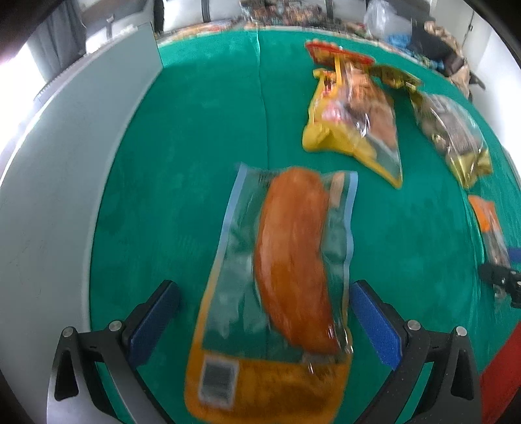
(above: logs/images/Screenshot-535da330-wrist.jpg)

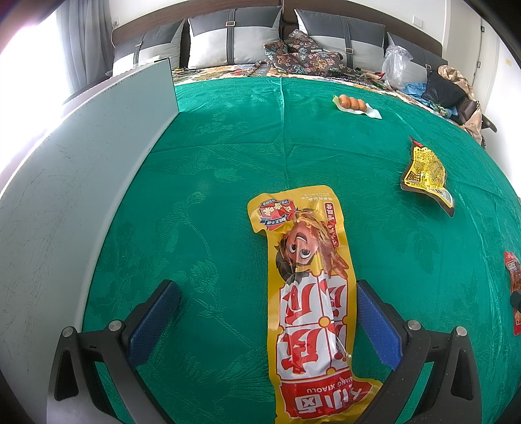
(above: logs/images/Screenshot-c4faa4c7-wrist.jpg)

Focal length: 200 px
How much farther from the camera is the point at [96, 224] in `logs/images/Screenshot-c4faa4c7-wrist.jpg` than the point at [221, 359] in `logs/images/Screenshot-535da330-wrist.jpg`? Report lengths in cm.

2.7 centimeters

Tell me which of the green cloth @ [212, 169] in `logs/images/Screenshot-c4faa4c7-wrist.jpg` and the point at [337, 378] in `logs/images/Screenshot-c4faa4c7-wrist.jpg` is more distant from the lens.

the green cloth @ [212, 169] in `logs/images/Screenshot-c4faa4c7-wrist.jpg`

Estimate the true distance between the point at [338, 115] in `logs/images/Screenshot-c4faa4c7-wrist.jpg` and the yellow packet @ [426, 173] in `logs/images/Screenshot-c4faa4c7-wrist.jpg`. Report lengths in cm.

roughly 15.6 centimeters

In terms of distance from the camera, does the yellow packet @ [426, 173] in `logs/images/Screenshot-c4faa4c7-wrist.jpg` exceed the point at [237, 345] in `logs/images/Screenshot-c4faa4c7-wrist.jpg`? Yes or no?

yes

